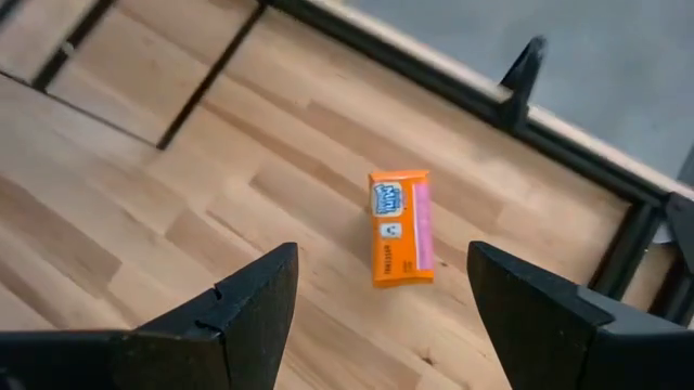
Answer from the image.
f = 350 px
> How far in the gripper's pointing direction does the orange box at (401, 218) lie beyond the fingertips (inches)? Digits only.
4.3
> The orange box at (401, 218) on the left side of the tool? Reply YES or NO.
NO
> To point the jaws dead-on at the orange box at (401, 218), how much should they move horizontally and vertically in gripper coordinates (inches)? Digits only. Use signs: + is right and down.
[0.8, 1.5]
